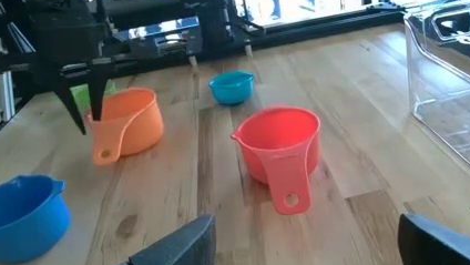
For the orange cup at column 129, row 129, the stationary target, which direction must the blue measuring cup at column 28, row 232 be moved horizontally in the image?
right
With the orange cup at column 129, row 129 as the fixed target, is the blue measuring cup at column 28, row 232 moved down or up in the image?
up
